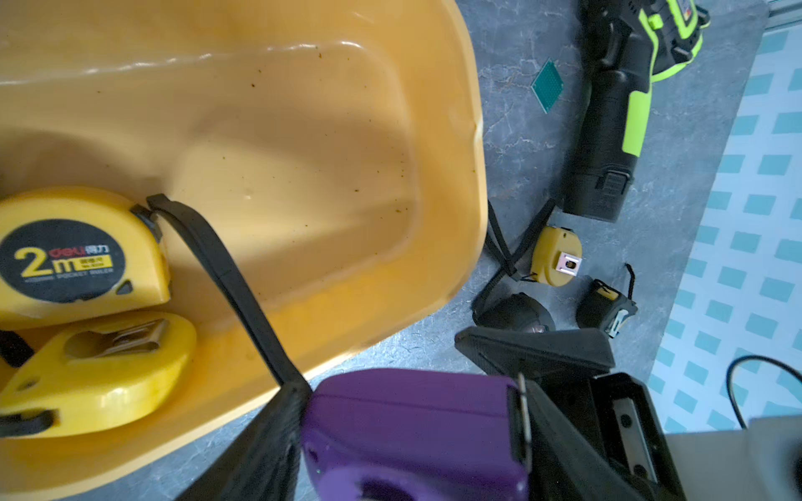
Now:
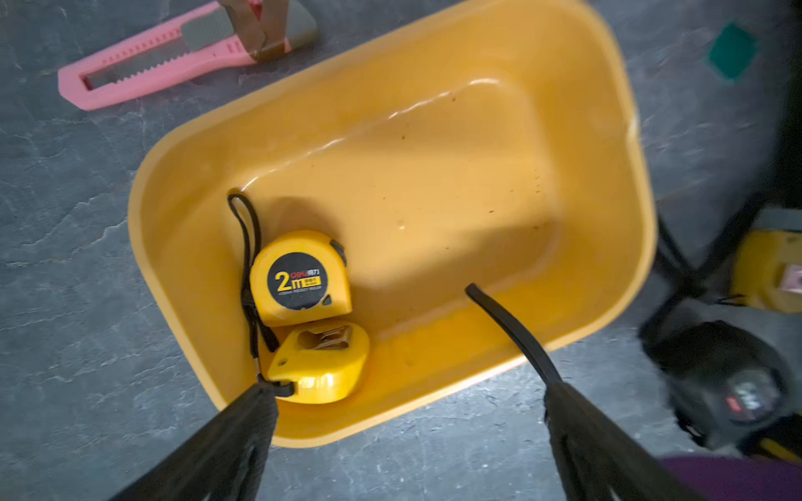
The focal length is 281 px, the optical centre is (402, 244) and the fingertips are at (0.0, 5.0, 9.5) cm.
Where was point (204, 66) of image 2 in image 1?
out of view
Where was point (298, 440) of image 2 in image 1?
[65, 486]
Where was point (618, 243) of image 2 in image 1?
[461, 230]
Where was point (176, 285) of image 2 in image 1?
out of view
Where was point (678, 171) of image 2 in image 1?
[508, 175]
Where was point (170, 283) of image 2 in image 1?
out of view
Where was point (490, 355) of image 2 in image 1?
[346, 338]
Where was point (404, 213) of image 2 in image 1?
[252, 180]
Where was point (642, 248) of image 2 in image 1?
[476, 237]
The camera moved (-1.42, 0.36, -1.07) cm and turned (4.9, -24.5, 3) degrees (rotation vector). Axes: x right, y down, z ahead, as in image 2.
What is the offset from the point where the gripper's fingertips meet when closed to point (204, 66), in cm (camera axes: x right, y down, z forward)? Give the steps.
Match in image 1: out of view, so can't triangulate
Depth by eye ≈ 17.1 cm
Right of the camera ≈ -12.1 cm
Down from the camera ≈ -10.2 cm
Offset = (right, down, depth) − fingertips = (-12.1, -10.2, 17.1) − (0.0, 5.0, 9.5) = (-12.1, -15.2, 7.6) cm
Between the fingers? no
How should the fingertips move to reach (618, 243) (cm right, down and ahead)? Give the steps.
Match in image 1: (461, 230)
Lens distortion: small
With the camera's turn undone = (461, 230) rotated by (-4.9, 24.5, -3) degrees = (608, 247)
Shift in x = 608 − 618 = -10 px
Pixels from centre = 608 − 402 = 206 px
Depth = (focal length × move right − pixels from centre × move ahead) / shift = (281 × (-1.42) − 206 × (-1.07)) / (-10) = (-399.02 − (-220.42)) / (-10) = -178.6 / (-10) = 17.9 cm
Right of the camera = (x − centre x) × depth / focal length = (618 − 402) × 17.9 / 281 = 13.8 cm
Down from the camera = (y − centre y) × depth / focal length = (243 − 244) × 17.9 / 281 = -0.1 cm
Offset = (right, down, depth) − fingertips = (13.8, -0.1, 17.9) − (0.0, 5.0, 9.5) = (13.8, -5.1, 8.4) cm
Between the fingers? no
